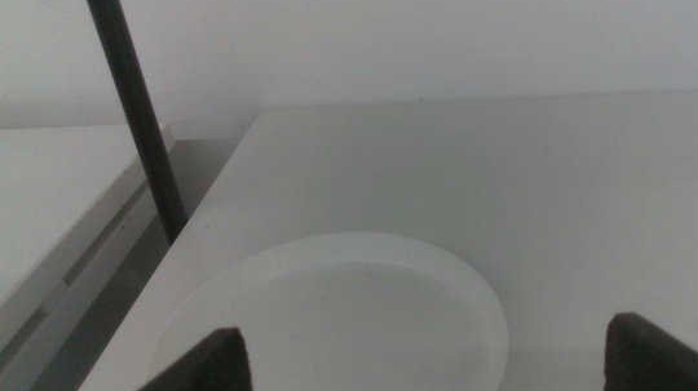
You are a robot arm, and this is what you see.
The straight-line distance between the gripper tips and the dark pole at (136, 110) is 14.1 inches.
